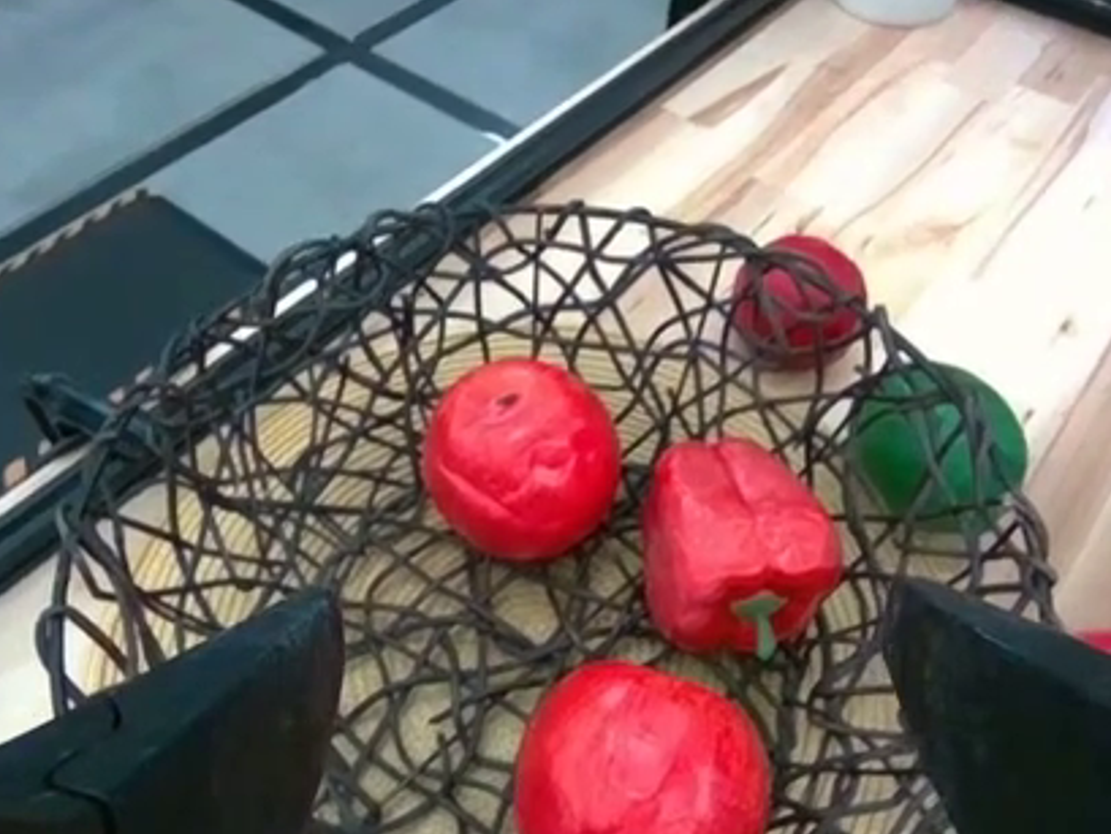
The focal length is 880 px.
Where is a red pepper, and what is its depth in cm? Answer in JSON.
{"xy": [737, 539], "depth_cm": 31.2}
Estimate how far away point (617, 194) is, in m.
0.539
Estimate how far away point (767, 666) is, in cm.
35.4
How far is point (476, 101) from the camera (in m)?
2.025
